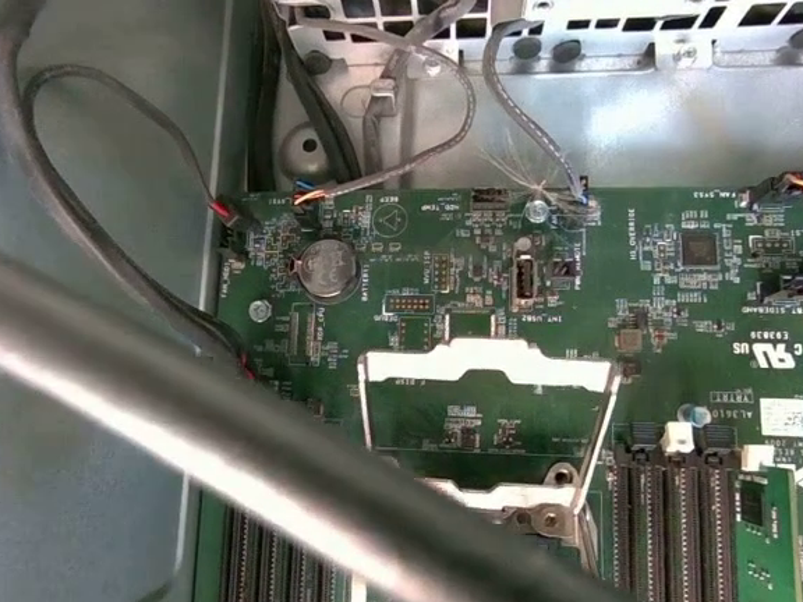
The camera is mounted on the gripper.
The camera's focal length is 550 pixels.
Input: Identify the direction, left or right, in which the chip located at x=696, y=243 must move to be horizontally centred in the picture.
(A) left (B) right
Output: A
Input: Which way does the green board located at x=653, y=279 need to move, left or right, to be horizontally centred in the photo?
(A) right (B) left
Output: B
